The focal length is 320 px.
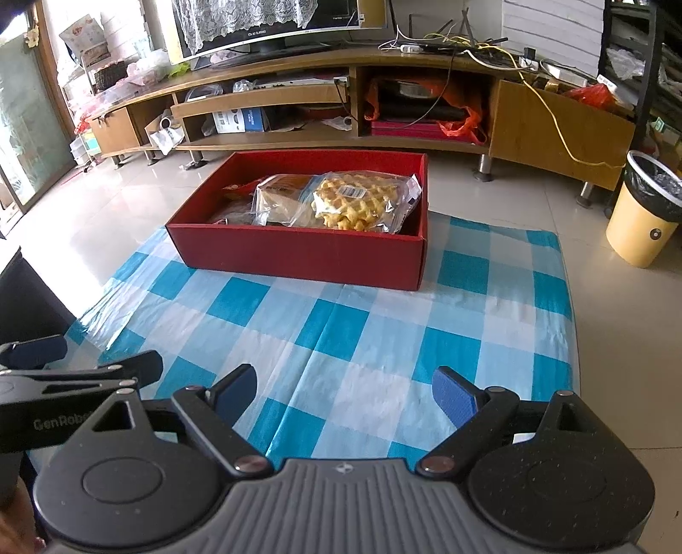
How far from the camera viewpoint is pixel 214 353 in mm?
291

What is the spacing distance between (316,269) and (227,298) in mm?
103

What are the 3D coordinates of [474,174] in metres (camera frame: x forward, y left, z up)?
(0.935, -0.434, 0.404)

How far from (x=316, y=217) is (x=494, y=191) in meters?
0.807

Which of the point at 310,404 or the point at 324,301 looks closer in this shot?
the point at 310,404

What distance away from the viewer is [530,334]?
0.902ft

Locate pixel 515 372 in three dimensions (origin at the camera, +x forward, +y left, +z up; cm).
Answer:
(25.3, -15.6, -6.9)

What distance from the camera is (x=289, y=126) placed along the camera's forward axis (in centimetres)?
100.8

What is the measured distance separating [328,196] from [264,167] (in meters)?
0.199

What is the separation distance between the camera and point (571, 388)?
23.7 cm

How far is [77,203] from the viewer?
4.118ft

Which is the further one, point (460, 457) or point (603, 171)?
point (603, 171)

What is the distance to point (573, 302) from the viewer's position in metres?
0.607

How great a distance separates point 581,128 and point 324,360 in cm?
87.3

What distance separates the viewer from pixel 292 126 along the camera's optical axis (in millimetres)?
999

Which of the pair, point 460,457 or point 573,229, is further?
point 573,229

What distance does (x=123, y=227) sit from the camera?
3.215ft
